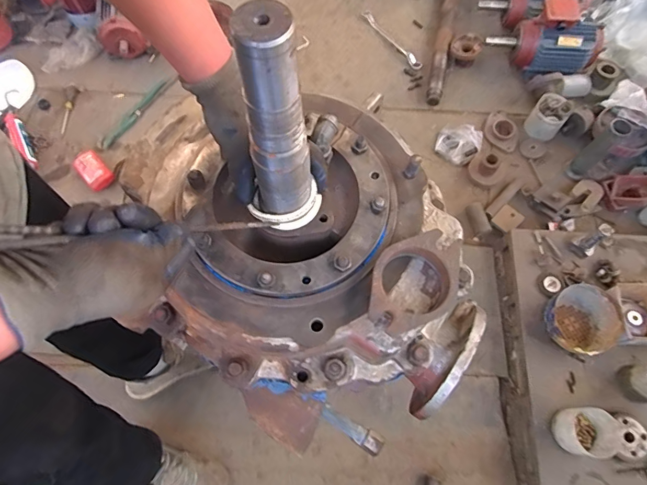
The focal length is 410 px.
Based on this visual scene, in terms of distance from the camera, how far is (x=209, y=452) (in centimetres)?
105.2

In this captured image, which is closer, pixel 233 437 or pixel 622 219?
pixel 233 437

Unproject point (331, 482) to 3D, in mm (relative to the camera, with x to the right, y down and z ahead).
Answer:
(21, 607, 1045)

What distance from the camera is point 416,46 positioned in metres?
1.593

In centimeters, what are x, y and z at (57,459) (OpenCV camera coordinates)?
(-38.7, 31.6, 60.1)

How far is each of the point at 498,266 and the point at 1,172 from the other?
3.985 ft

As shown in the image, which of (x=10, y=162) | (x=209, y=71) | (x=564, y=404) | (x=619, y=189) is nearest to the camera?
(x=209, y=71)

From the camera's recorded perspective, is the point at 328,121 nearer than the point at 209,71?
No

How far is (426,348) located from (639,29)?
1.729 m

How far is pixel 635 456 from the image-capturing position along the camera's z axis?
3.226ft

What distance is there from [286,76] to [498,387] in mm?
1103

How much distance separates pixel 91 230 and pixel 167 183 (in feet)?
0.758

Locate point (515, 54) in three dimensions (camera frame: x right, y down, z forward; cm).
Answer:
(70.3, -68.7, 150.9)

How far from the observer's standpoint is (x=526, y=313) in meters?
1.152

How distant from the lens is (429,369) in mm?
643

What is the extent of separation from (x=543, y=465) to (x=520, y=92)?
1239mm

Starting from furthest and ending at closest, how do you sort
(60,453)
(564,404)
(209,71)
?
(564,404) > (60,453) > (209,71)

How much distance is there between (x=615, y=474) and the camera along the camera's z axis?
984 millimetres

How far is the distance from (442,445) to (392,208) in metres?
0.838

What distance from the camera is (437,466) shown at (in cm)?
105.2

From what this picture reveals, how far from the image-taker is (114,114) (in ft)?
4.886

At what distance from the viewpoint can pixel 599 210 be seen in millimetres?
1337

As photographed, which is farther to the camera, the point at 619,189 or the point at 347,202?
the point at 619,189
